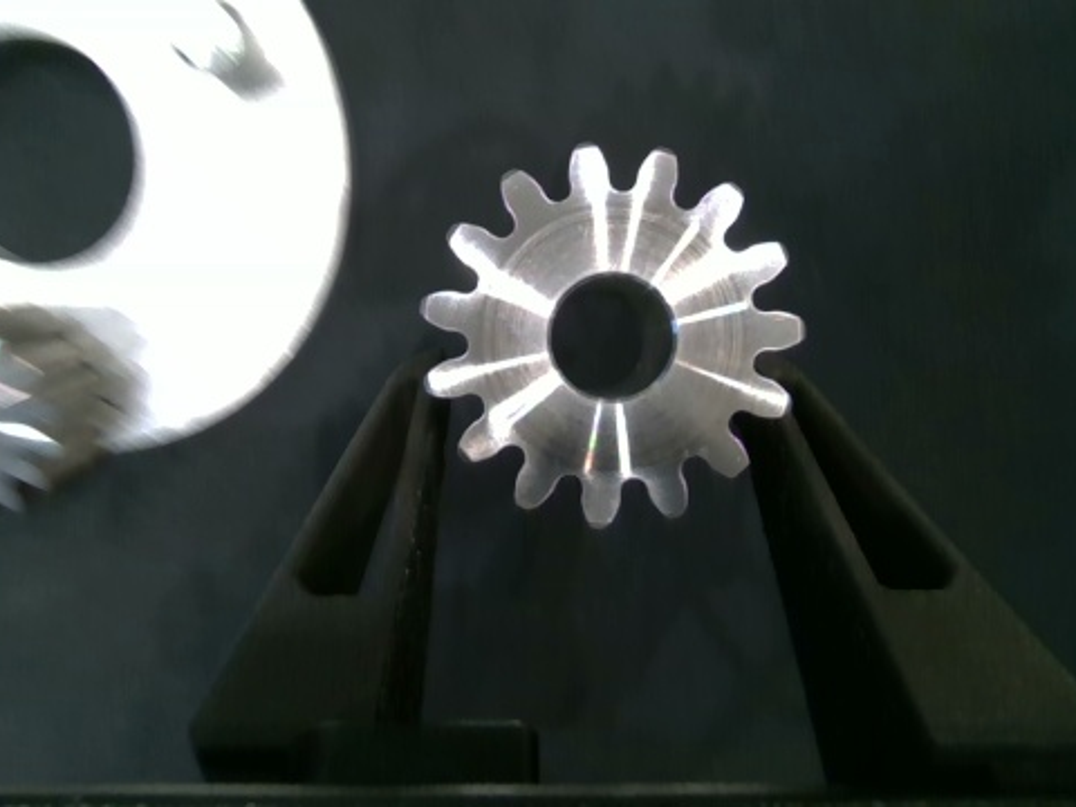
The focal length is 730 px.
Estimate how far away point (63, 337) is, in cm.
16.5
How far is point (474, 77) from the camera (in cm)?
16.3
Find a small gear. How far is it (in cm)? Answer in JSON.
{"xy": [610, 436], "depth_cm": 9.7}
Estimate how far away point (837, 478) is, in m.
0.093
